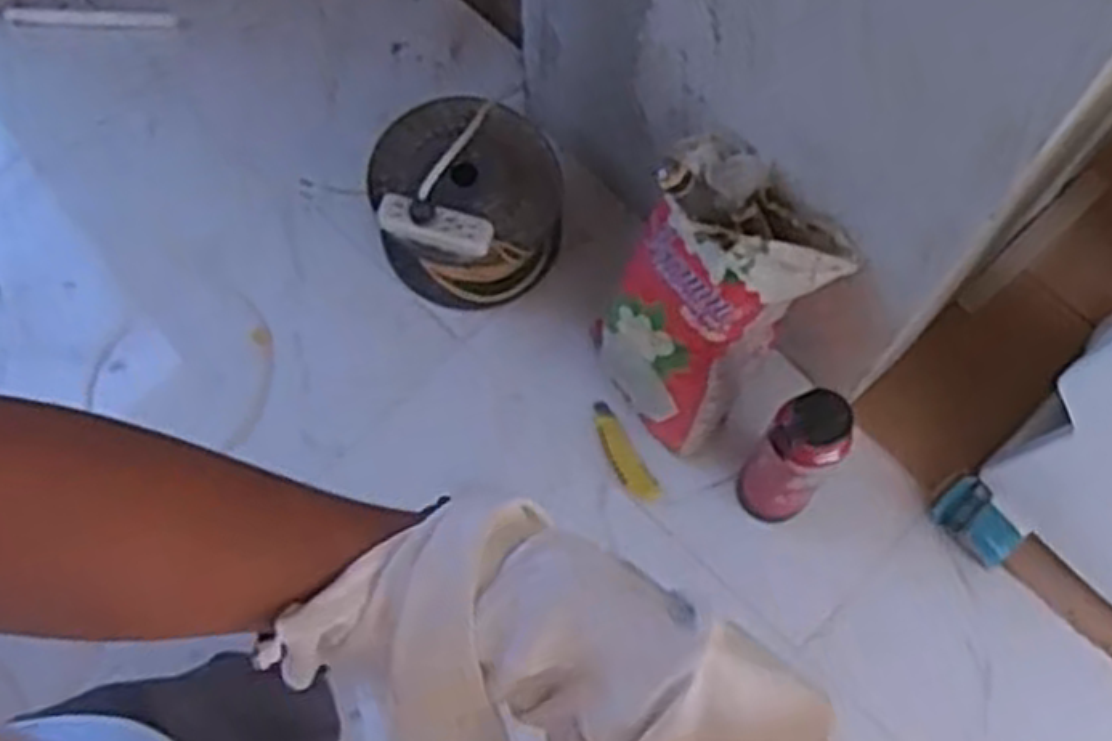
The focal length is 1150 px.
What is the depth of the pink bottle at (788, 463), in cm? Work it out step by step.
Edge pixels: (842, 396), (747, 514)
Actual size ≈ 17.5 cm
Apparent size = √((842 − 747)² + (514 − 396)²) = 151 px
Distance = focal length × actual size / apparent size = 1150 × 17.5 / 151 = 133.3 cm
